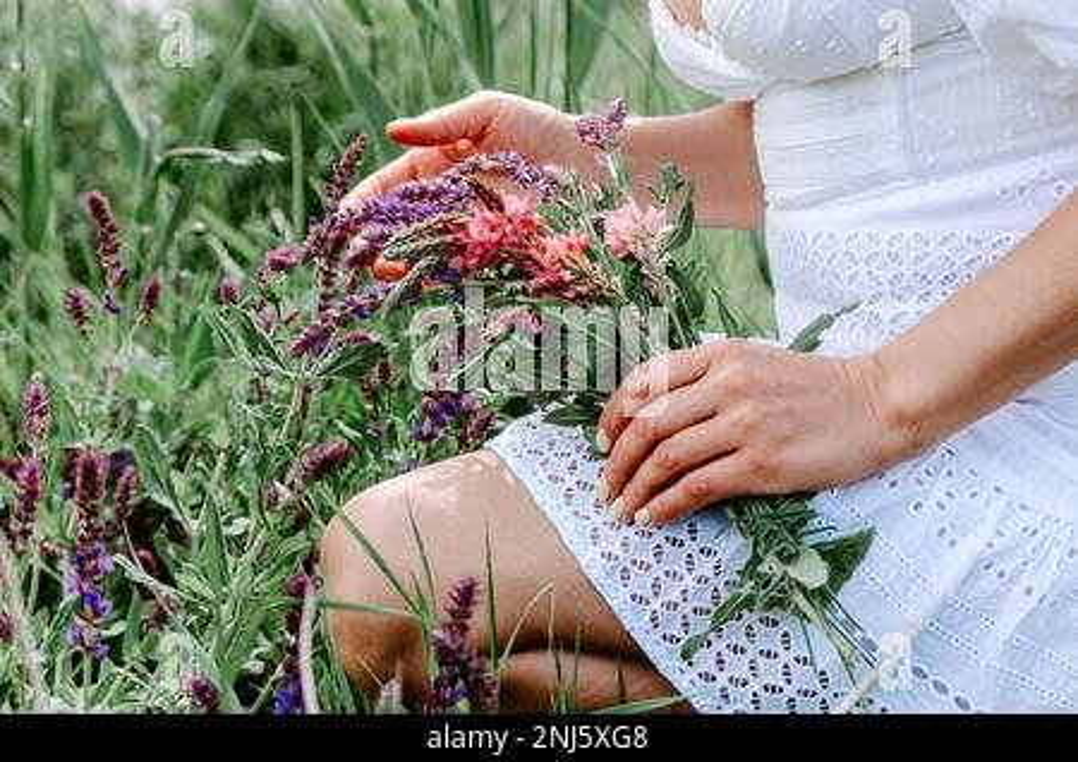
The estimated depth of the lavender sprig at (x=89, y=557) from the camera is 5 feet.
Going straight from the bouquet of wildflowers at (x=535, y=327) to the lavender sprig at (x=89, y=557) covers 1 foot.
